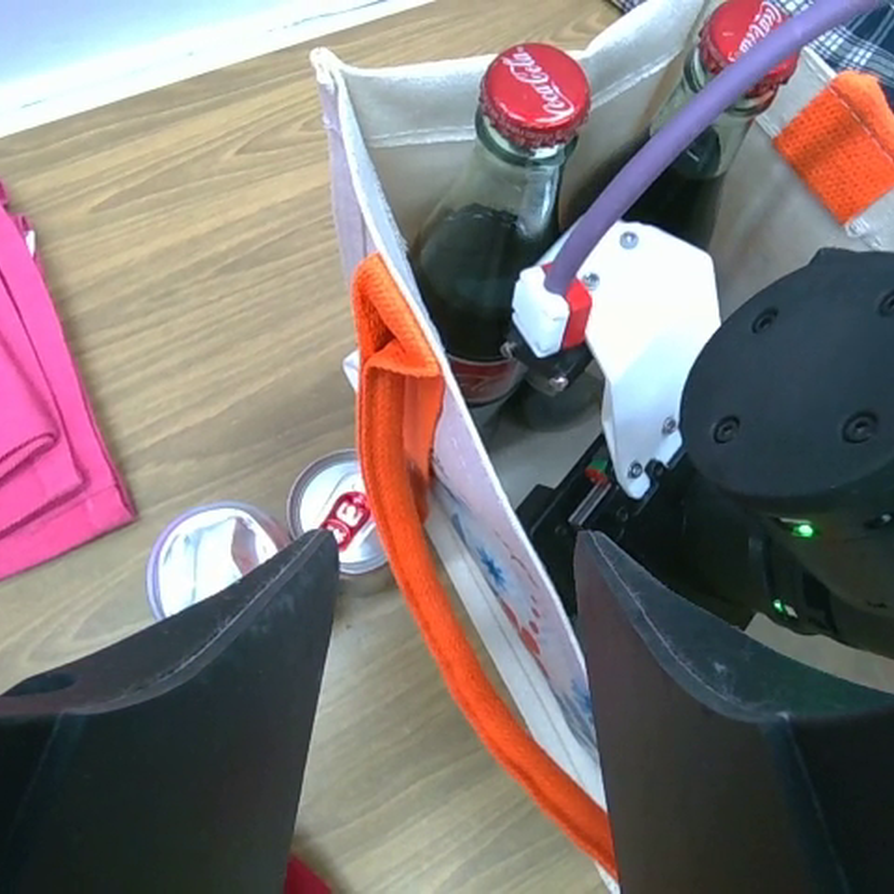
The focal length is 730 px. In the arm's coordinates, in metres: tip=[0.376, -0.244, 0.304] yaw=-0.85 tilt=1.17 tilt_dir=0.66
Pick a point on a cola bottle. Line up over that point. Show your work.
Cola bottle: pixel (490, 228)
Where the gripper would land: (422, 600)
Gap right in the image ≈ 0.015 m
Gap up in the image ≈ 0.107 m
Image right, in the arm's axes = (cos(yaw), sin(yaw)) = (cos(-0.85), sin(-0.85)) = (0.660, -0.751)
Image up, in the arm's axes = (-sin(yaw), cos(yaw)) = (0.751, 0.660)
Move = gap right · image right + gap up · image up = 0.015 · (0.660, -0.751) + 0.107 · (0.751, 0.660) = (0.090, 0.059) m
Target = tip + move = (0.376, -0.244) + (0.090, 0.059) = (0.466, -0.185) m
Length of the move = √(0.090² + 0.059²) = 0.108 m
Lined up before the move (within 0.02 m)? 0.108 ≥ 0.02, so no
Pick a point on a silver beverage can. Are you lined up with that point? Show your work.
Silver beverage can: pixel (328, 501)
Where the gripper would land: (422, 600)
Gap right in the image ≈ -0.037 m
Gap up in the image ≈ 0.043 m
Image right, in the arm's axes = (cos(yaw), sin(yaw)) = (cos(-0.85), sin(-0.85)) = (0.660, -0.751)
Image up, in the arm's axes = (-sin(yaw), cos(yaw)) = (0.751, 0.660)
Move = gap right · image right + gap up · image up = -0.037 · (0.660, -0.751) + 0.043 · (0.751, 0.660) = (0.008, 0.056) m
Target = tip + move = (0.376, -0.244) + (0.008, 0.056) = (0.384, -0.188) m
Length of the move = √(0.008² + 0.056²) = 0.057 m
Lined up (within 0.02 m)? 0.057 ≥ 0.02, so no
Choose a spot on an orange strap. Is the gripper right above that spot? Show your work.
Orange strap: pixel (846, 144)
Where the gripper would land: (422, 600)
Gap right in the image ≈ 0.127 m
Gap up in the image ≈ 0.135 m
Image right, in the arm's axes = (cos(yaw), sin(yaw)) = (cos(-0.85), sin(-0.85)) = (0.660, -0.751)
Image up, in the arm's axes = (-sin(yaw), cos(yaw)) = (0.751, 0.660)
Move = gap right · image right + gap up · image up = 0.127 · (0.660, -0.751) + 0.135 · (0.751, 0.660) = (0.185, -0.006) m
Target = tip + move = (0.376, -0.244) + (0.185, -0.006) = (0.561, -0.250) m
Length of the move = √(0.185² + (-0.006)²) = 0.185 m
Lined up (within 0.02 m)? 0.185 ≥ 0.02, so no
